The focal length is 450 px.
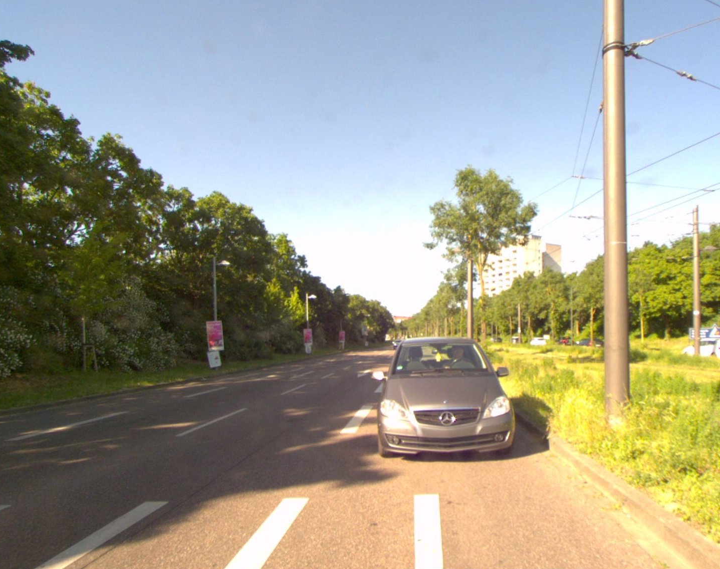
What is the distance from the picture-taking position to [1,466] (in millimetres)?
7090

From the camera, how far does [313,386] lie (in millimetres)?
16901

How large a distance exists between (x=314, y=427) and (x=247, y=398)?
233 inches

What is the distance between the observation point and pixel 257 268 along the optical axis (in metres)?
32.3

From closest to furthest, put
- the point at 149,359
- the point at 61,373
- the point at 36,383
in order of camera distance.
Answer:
the point at 36,383
the point at 61,373
the point at 149,359

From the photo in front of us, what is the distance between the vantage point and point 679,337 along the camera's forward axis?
45.7 meters

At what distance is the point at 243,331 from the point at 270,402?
1214 inches

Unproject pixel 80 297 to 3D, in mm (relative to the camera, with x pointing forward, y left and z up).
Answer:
(19587, 11110, -673)

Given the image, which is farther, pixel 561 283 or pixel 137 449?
pixel 561 283

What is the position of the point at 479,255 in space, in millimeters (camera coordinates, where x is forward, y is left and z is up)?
(19302, -5191, 1189)

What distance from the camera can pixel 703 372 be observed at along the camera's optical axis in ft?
51.9

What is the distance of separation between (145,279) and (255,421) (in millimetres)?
21818

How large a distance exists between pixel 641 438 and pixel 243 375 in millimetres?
21959

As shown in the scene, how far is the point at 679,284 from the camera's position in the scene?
44325mm

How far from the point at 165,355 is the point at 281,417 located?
720 inches

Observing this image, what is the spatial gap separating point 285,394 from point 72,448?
24.4 feet

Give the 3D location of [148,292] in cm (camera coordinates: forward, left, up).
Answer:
(2915, 1262, -70)

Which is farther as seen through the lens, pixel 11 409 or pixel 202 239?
pixel 202 239

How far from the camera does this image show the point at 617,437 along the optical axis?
553cm

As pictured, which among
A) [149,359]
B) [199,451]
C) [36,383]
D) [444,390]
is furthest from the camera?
[149,359]

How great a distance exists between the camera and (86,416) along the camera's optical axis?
11961 mm

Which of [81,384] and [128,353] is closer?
[81,384]

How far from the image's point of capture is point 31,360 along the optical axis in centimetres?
1761
